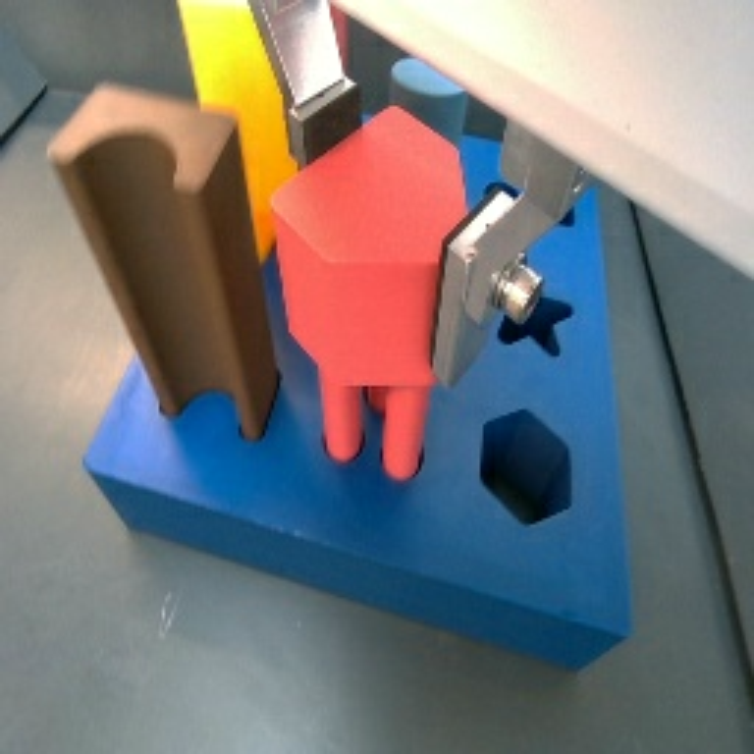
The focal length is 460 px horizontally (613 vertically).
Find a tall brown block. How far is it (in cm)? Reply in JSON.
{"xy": [154, 187], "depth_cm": 14.6}
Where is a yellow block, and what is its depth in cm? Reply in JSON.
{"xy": [225, 51], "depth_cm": 18.4}
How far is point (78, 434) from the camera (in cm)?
25.8
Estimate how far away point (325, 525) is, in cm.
18.8
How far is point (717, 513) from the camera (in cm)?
24.3
